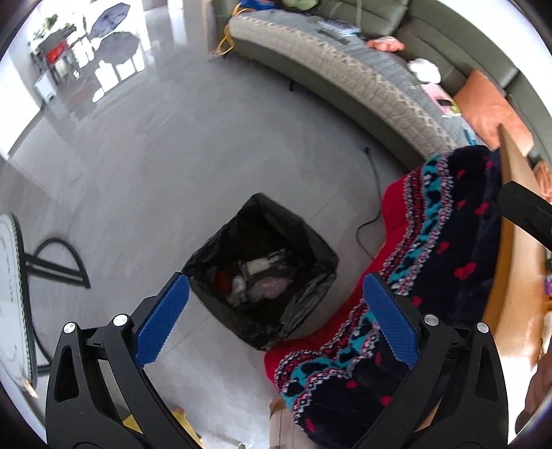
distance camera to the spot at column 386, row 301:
8.1 centimeters
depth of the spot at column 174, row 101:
102.9 centimeters
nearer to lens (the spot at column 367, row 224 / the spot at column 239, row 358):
the spot at column 239, row 358
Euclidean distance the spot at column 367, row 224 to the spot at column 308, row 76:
75.0 centimeters
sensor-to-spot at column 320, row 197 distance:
88.5 centimeters
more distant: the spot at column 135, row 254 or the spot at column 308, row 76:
the spot at column 308, row 76
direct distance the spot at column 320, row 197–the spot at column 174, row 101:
101.5 centimeters
